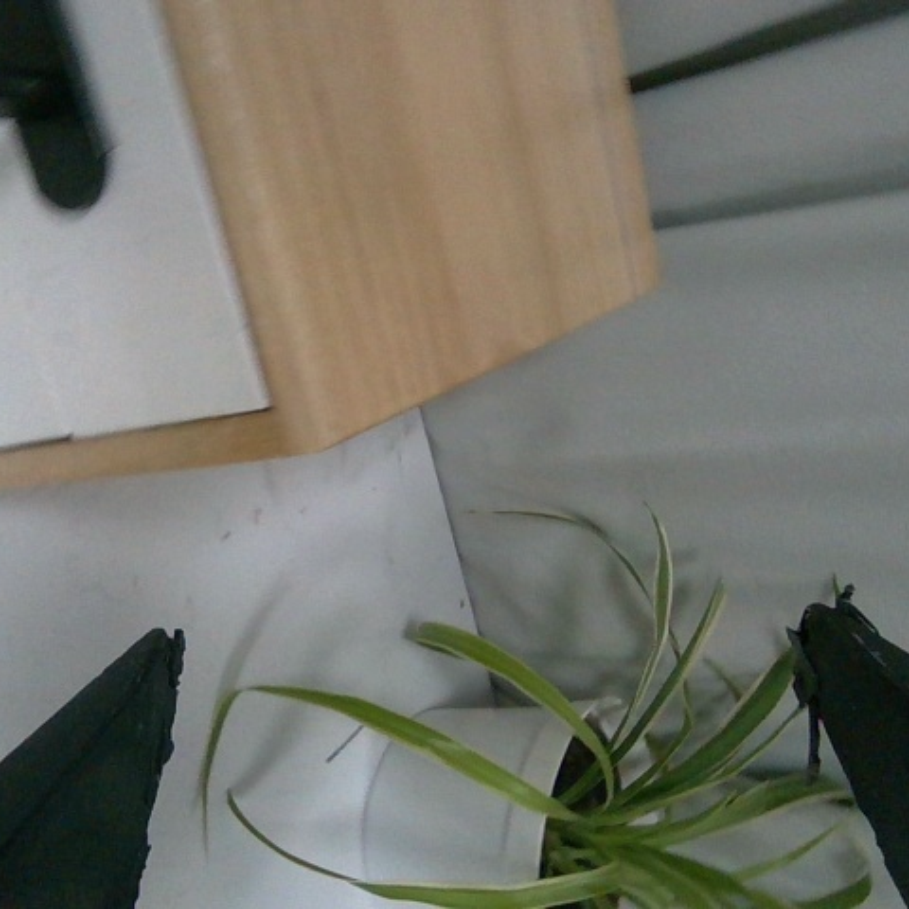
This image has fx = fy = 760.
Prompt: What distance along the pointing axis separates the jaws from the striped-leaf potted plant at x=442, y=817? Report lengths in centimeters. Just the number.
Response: 19.6

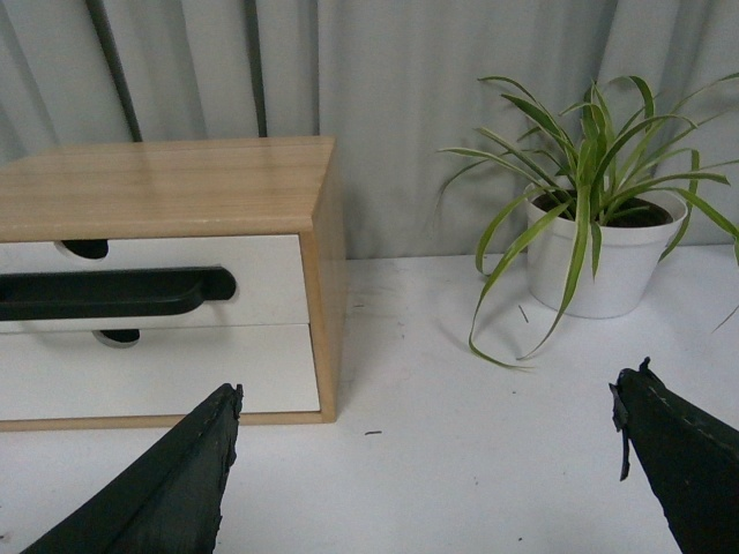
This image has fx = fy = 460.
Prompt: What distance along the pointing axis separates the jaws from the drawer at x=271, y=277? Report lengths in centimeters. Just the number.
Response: 22.8

